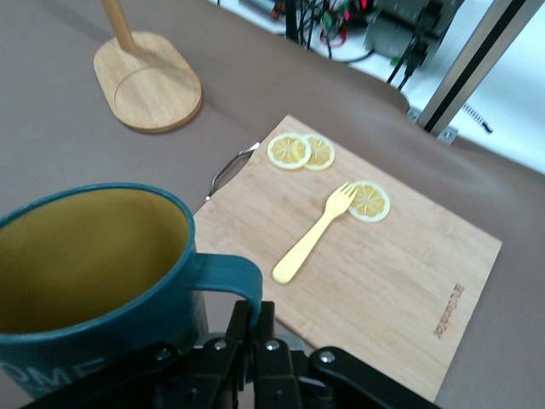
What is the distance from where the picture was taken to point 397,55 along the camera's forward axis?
1.878 feet

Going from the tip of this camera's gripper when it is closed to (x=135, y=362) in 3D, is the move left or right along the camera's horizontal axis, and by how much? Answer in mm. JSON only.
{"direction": "left", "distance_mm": 36}

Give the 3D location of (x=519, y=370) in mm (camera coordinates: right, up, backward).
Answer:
(267, -177, -359)

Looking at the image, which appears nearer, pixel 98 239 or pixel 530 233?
pixel 98 239

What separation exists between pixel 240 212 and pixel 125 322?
0.310 meters

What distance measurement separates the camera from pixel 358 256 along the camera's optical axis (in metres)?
0.392

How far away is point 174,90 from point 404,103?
355mm

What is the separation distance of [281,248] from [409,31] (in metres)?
0.421

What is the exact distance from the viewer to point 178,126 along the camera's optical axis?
1.587 feet

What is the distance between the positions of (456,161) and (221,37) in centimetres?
43.5

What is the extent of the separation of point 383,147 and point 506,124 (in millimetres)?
233

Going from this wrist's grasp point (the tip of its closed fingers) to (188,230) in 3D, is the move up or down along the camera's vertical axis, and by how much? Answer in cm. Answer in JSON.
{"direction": "up", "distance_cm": 5.3}

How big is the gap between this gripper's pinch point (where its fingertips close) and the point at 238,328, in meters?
0.032

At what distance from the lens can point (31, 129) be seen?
1.539ft

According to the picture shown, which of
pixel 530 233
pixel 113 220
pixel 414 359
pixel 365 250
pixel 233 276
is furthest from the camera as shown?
pixel 530 233

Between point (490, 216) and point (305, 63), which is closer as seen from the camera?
point (490, 216)

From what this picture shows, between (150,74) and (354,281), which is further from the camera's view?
(150,74)

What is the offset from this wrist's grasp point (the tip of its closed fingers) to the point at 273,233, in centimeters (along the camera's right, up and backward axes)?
(0.9, 3.1, -23.5)

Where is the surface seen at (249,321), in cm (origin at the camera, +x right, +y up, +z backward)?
(-1.1, -5.0, -14.4)

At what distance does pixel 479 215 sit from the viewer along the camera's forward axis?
0.433 m

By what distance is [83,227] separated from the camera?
14.7cm

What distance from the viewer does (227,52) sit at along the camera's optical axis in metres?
0.559

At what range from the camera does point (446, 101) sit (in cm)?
43.3

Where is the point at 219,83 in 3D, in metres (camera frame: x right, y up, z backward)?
(-0.089, 0.198, -0.525)

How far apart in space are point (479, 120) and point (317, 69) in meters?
0.277

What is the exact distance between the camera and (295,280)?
1.232 ft

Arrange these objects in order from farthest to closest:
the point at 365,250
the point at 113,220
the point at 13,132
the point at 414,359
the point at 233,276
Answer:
the point at 13,132
the point at 365,250
the point at 414,359
the point at 113,220
the point at 233,276
